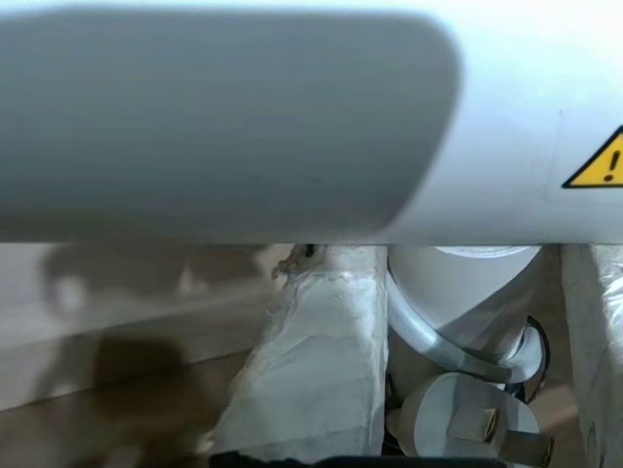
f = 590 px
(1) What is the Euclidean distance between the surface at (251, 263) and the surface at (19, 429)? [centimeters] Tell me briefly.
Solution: The 3D distance between the surface at (251, 263) and the surface at (19, 429) comes to 18.7 centimeters.
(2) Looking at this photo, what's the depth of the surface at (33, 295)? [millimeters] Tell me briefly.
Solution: Seen from the camera, the surface at (33, 295) lies at a depth of 446 millimeters.
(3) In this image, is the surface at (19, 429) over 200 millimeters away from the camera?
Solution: Yes
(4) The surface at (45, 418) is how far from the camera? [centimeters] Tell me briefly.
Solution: Looking through the camera, the surface at (45, 418) is about 43.9 centimeters away.
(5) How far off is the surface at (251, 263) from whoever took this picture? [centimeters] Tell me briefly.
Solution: The surface at (251, 263) lies at roughly 49.6 centimeters from the camera.
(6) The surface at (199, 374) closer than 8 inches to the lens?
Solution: No
